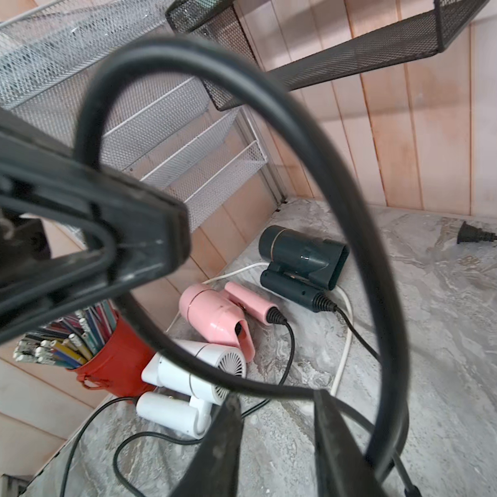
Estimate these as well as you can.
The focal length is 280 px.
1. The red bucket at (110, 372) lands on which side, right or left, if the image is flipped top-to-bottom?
left
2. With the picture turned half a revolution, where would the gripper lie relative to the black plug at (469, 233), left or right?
right
